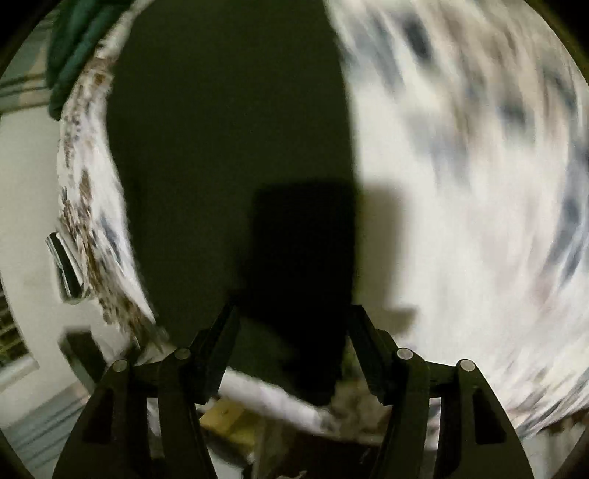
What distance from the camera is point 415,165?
0.276 ft

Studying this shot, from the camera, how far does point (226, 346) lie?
0.325 feet

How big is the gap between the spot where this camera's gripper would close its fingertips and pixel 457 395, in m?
0.10

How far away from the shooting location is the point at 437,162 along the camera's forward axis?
3.12 inches

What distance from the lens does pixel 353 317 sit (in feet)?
0.36

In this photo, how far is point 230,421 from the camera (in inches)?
30.11

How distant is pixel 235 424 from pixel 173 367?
3.432ft

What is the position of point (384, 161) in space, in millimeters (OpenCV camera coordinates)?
(39, -39, 89)

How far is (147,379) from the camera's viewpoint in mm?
62

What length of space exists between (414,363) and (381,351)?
17mm

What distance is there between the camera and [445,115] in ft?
0.22

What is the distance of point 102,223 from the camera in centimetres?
19.9

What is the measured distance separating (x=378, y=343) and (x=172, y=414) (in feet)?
0.27

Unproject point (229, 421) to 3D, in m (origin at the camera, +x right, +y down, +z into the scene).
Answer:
(-0.295, 0.758, 0.763)

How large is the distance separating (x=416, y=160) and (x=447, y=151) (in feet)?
0.05

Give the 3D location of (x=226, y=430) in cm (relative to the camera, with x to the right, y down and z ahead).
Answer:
(-30.6, 80.0, 73.6)

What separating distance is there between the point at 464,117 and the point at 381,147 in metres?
0.04

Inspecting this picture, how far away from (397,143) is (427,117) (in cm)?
2.0

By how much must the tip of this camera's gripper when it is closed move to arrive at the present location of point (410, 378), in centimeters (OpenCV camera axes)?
(3.5, 0.4, -7.2)

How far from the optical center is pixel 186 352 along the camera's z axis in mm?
76
